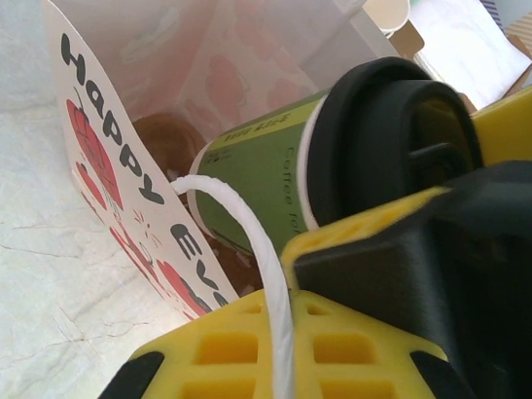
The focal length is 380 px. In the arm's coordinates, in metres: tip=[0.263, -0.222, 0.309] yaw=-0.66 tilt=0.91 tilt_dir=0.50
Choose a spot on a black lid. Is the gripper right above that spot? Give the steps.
Black lid: at (393, 133)
Spot straight below the gripper: (135, 308)
Offset right in the picture ≈ 0.026 m
Offset up in the picture ≈ 0.046 m
Picture right, in the arm's axes = (cos(yaw), sin(yaw)) = (cos(-0.66), sin(-0.66)) = (0.790, -0.613)
Picture up, in the arm's axes = (-sin(yaw), cos(yaw)) = (0.613, 0.790)
Move = offset right * picture right + offset up * picture up = 0.026 * (0.790, -0.613) + 0.046 * (0.613, 0.790) = (0.049, 0.020) m
Target = tip + move = (0.263, -0.222) + (0.049, 0.020) = (0.312, -0.202) m
Distance to move = sqrt(0.049^2 + 0.020^2) = 0.053 m
Lined up (within 0.02 m)? 0.053 >= 0.02, so no
